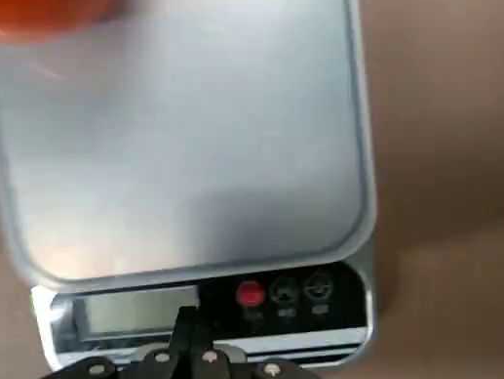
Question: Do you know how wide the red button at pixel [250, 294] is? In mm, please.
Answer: My estimate is 13 mm.

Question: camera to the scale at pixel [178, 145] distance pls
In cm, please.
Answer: The scale at pixel [178, 145] sits about 14.3 cm away.

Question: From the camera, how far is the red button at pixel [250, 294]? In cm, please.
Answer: Roughly 16.5 cm from the viewpoint.

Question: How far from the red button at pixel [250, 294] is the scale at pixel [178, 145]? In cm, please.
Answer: I'd say 7.2 cm.

